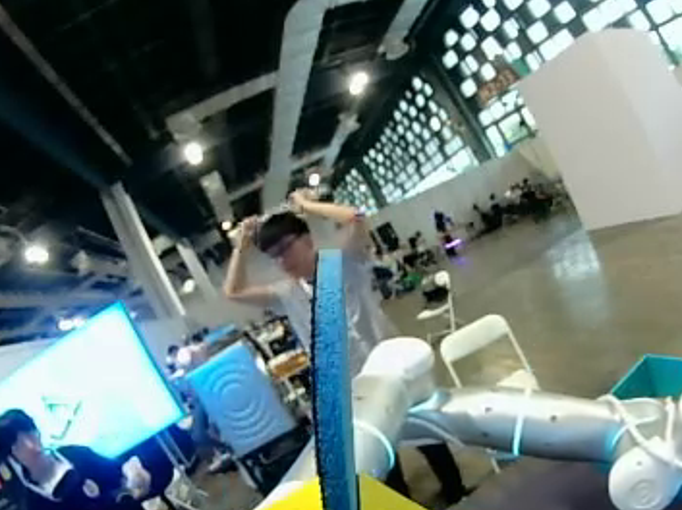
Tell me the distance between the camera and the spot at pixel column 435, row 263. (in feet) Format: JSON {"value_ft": 25.6}
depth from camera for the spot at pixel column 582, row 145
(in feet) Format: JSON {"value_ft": 17.4}
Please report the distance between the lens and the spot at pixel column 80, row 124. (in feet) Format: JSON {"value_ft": 15.8}
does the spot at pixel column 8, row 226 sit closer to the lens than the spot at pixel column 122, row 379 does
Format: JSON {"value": false}
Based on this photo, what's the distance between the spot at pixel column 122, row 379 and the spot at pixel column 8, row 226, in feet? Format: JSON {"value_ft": 18.1}
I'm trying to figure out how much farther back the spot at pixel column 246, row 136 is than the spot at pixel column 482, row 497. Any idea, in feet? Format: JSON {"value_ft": 22.1}
